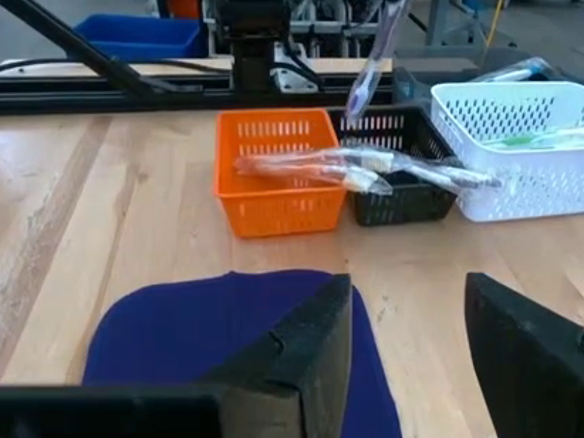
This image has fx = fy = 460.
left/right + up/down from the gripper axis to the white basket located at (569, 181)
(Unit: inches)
The in-plane displacement from the gripper axis to the white basket located at (569, 181) amounts to 7.2 inches right and 2.7 inches down.
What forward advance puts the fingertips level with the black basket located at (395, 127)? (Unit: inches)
The black basket located at (395, 127): 16.8 inches.
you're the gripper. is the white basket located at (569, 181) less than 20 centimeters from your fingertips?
No
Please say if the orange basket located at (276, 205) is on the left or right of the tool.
Left for the orange basket located at (276, 205).
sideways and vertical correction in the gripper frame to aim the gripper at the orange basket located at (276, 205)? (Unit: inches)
The gripper should go 3.2 inches left and 2.8 inches down.
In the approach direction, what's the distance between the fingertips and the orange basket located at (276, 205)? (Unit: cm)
26.1 centimeters in the pointing direction.
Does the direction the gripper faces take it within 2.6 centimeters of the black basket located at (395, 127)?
No
